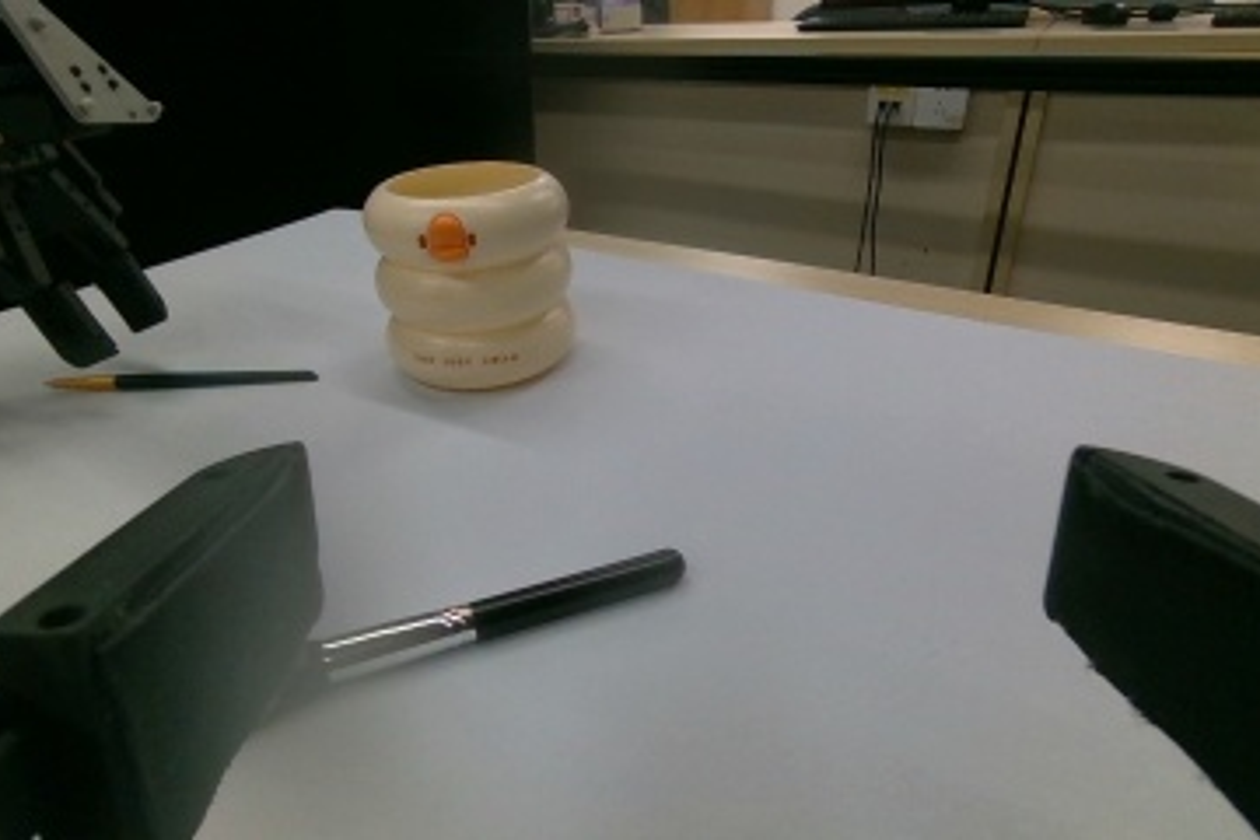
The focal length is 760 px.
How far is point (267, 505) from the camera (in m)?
0.076
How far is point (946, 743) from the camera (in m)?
0.203
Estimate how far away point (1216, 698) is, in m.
0.065
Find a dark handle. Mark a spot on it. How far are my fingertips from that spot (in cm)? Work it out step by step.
Where the fingertips would meet: at (672, 462), depth ≈ 11.2 cm
Dark handle: at (516, 610), depth ≈ 24.5 cm
Ahead = object depth − fingertip depth = 24.5 − 11.2 = 13.3 cm
Right of the fingertips ≈ -4.0 cm
Down from the fingertips ≈ 5.5 cm
Total distance = √(ahead² + right² + down²) = √(13.3² + (-4.0)² + 5.5²) = 14.9 cm
